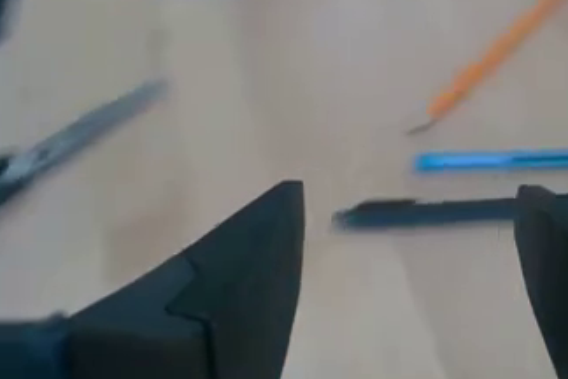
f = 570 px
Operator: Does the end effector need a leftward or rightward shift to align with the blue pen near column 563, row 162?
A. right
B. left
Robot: A. right
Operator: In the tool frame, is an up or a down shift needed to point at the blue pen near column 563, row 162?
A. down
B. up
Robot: A. down
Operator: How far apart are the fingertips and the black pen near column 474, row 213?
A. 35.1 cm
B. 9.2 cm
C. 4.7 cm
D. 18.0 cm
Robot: D. 18.0 cm
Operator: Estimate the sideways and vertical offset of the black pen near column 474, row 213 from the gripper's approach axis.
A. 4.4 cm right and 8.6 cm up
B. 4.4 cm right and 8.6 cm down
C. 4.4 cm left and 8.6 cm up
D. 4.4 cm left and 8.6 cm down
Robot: B. 4.4 cm right and 8.6 cm down
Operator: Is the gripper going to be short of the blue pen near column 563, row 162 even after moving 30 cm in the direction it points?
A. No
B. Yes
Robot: A. No
